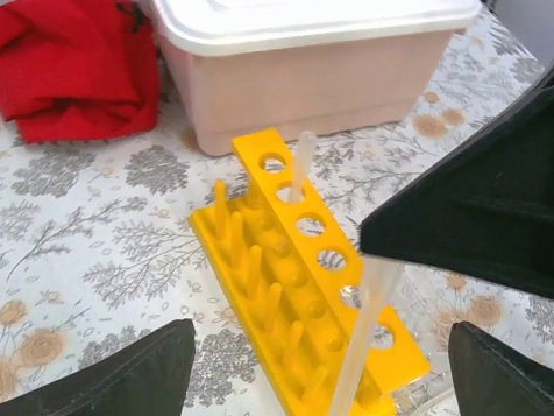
(1) distance left right from fingers to the lid at pixel 224,19, in metres? Number only. Use signs: + is right.
Solution: -0.078
(2) Report fingertip-to-floral-print table cover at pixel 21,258 range. Measure in metres. Number only.
Solution: 0.357
(3) Guess how far the lid at pixel 224,19 is from the lens. Measure in metres. Number only.
Solution: 0.373
